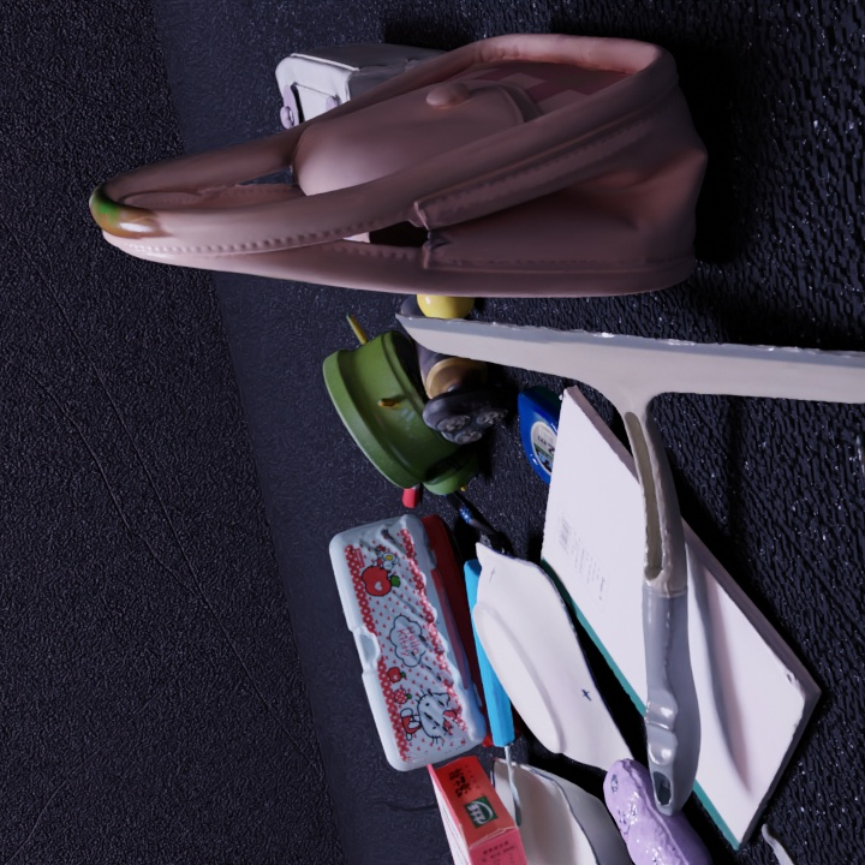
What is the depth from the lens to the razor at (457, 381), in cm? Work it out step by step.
Edges: (436, 295), (468, 444)
Actual span parallel to the image plane ~ 11.1 cm
Span in the image = sqrt((468 - 436)**2 + (444 - 295)**2) = 152 px
Focal length ~ 1100 px
Depth = focal length * actual span / span in the image = 1100 * 11.1 / 152 = 80.3 cm
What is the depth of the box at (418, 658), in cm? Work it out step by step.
Edges: (379, 520), (443, 761)
Actual span parallel to the image plane ~ 20.7 cm
Span in the image = sqrt((443 - 379)**2 + (761 - 520)**2) = 249 px
Depth = focal length * actual span / span in the image = 1100 * 20.7 / 249 = 91.4 cm
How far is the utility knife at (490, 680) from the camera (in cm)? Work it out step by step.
Edges: (470, 559), (521, 824)
Actual span parallel to the image plane ~ 20.4 cm
Span in the image = sqrt((521 - 470)**2 + (824 - 559)**2) = 270 px
Depth = focal length * actual span / span in the image = 1100 * 20.4 / 270 = 83.1 cm
